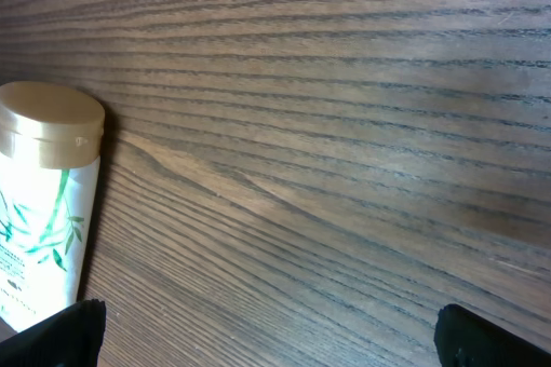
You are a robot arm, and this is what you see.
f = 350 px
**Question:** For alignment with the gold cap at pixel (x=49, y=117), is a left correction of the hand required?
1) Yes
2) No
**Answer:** 1

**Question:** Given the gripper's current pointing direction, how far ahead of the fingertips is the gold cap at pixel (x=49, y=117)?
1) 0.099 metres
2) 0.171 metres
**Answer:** 1

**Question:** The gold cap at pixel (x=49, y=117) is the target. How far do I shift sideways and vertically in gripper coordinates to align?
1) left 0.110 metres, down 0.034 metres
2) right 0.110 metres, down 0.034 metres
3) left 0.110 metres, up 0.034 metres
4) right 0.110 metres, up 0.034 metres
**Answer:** 3

